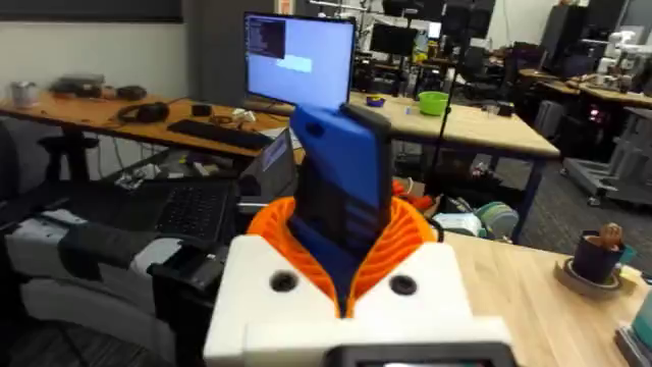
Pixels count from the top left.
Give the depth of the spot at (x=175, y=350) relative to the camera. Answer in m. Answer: 0.38
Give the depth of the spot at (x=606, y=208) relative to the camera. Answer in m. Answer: 3.30
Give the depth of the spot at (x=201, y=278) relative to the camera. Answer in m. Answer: 0.36
